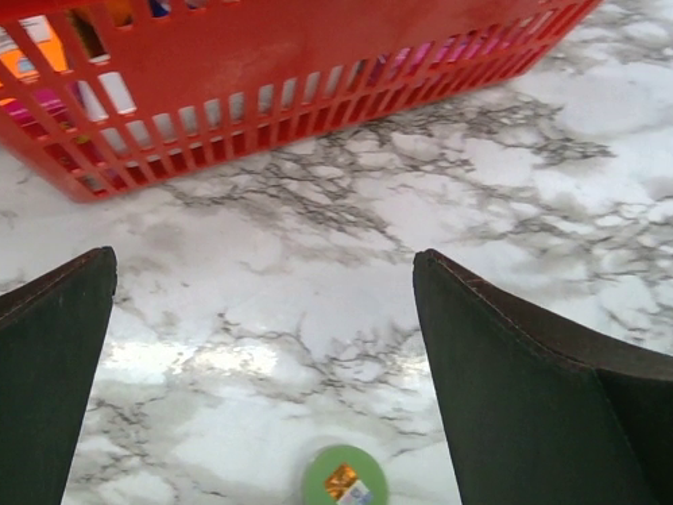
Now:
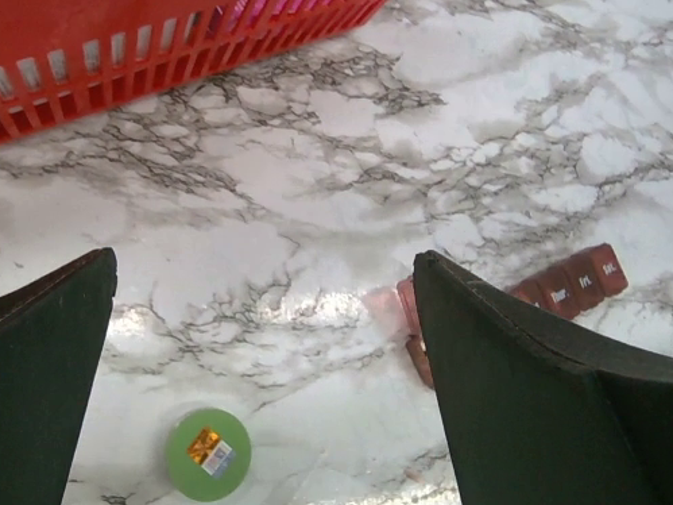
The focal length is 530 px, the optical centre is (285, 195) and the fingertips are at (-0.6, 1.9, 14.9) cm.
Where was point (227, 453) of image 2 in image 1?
[364, 495]
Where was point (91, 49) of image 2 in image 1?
[265, 92]
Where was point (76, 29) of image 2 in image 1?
[256, 74]
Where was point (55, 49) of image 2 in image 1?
[237, 92]
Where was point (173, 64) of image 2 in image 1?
[334, 108]
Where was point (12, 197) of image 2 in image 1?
[184, 224]
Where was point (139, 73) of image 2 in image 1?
[303, 116]
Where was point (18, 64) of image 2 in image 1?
[205, 104]
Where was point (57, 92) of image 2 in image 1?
[231, 131]
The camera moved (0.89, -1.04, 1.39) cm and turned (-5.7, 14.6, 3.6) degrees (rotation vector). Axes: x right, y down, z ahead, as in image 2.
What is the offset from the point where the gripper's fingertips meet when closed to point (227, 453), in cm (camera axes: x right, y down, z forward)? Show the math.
In image 1: (364, 495)
Lens distortion: small
With the camera's turn undone = (364, 495) rotated by (5.7, -14.6, -3.6) degrees = (244, 425)
Disparity in y = 425 − 453 = -28 px
Pixels from centre = 425 − 195 = 230 px
Depth = (focal length × move down − pixels from centre × move ahead) / disparity = (530 × (-1.04) − 230 × 1.39) / (-28) = (-551.2 − 319.7) / (-28) = -870.9 / (-28) = 31.1 cm
Right of the camera ≈ -3.4 cm
Down from the camera ≈ 15.3 cm
From the fingertips = (right, down, depth) − fingertips = (-3.4, 15.3, 31.1) − (-0.6, 1.9, 14.9) = (-2.8, 13.4, 16.2) cm
Between the fingers? no
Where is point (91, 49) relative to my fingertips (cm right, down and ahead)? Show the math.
In image 1: (265, 92)
Lens distortion: small, but there's too little parallax to triangulate reliably
Depth by eye ≈ 28.3 cm
Right of the camera ≈ -10.5 cm
Down from the camera ≈ -7.9 cm
From the fingertips = (right, down, depth) − fingertips = (-10.5, -7.9, 28.3) − (-0.6, 1.9, 14.9) = (-9.9, -9.8, 13.4) cm
Between the fingers? no
